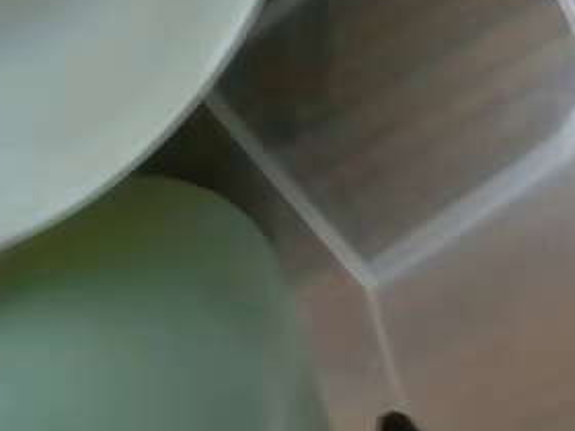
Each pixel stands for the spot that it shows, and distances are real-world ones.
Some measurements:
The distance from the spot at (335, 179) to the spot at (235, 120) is 28 millimetres.
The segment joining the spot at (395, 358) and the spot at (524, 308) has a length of 39 millimetres.
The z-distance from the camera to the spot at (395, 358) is 186 millimetres.
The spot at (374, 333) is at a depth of 181 millimetres.
